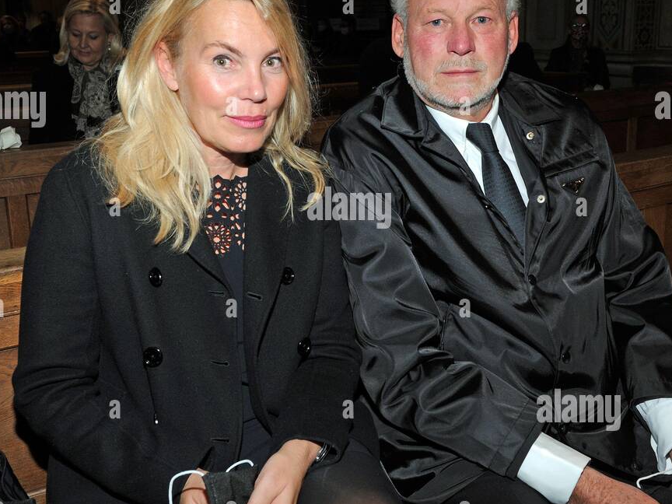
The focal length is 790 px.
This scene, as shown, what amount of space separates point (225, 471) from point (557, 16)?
379 inches

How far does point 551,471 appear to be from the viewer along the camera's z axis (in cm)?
161

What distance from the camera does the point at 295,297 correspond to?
1683 millimetres

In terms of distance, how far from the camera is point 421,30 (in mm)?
1946

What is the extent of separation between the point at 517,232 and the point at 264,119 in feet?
2.14

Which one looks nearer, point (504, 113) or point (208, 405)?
point (208, 405)

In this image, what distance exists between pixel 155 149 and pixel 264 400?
56 centimetres

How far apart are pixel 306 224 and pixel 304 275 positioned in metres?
0.11

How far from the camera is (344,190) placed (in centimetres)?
184

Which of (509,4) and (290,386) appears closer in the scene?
(290,386)

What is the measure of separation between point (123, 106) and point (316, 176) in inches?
17.4

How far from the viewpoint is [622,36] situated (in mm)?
9644

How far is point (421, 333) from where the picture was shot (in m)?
1.75

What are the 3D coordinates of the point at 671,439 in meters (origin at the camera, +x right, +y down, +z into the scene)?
(0.74, 0.41, 1.73)

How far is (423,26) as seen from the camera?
194cm

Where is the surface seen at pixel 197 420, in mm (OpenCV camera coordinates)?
(-273, 334, 1575)

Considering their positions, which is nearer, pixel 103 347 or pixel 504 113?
pixel 103 347

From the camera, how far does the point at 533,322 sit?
178 cm

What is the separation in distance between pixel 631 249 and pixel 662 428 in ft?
1.51

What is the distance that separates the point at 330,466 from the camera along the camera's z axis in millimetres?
1637

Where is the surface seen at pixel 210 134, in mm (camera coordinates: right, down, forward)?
(-256, -240, 1616)
